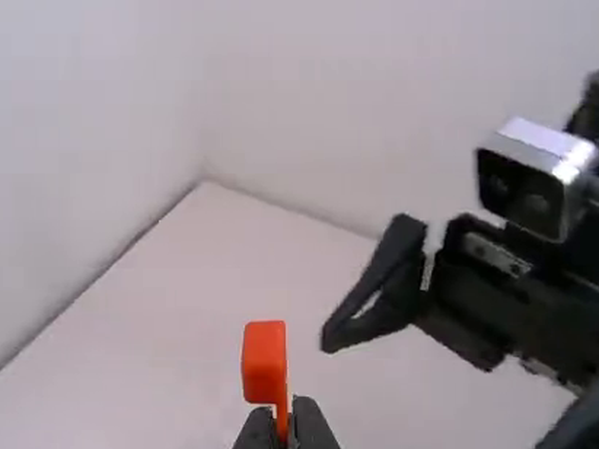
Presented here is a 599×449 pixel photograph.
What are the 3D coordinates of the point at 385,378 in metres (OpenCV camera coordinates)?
(0.109, 0.196, 0.729)

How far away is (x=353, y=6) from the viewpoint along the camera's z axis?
0.858 m

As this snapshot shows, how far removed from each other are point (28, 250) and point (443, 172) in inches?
24.98

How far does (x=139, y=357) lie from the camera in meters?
0.660

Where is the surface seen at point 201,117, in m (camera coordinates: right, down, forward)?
(-0.172, -0.188, 0.994)

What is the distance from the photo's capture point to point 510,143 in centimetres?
23.4

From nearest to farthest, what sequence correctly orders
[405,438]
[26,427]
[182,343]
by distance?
[26,427] → [405,438] → [182,343]

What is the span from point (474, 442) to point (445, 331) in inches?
17.23

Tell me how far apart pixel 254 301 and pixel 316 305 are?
0.302ft

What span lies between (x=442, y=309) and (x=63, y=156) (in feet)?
1.572

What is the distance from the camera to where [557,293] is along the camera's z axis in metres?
0.252

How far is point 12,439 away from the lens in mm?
535

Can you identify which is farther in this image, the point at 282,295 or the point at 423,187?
the point at 423,187

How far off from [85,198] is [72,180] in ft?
0.153

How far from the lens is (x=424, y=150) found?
93.1cm

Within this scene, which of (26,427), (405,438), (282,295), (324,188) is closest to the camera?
(26,427)

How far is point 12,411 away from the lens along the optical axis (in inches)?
22.04

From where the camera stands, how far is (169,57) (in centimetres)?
80.2

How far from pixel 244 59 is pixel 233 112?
9.7cm

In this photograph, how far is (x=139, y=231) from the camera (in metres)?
0.877

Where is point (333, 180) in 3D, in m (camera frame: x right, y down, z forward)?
(0.058, -0.077, 0.998)

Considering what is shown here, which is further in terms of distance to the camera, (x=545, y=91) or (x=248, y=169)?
(x=248, y=169)

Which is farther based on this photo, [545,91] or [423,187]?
[423,187]
